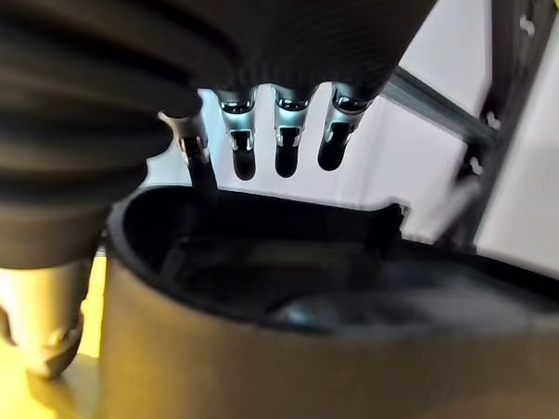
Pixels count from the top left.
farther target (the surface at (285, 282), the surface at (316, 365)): The surface at (285, 282).
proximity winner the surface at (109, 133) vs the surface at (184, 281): The surface at (109, 133).
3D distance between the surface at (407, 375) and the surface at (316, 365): 2 cm.
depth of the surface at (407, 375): 7 cm.
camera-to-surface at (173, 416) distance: 7 cm.
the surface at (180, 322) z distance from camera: 7 cm.
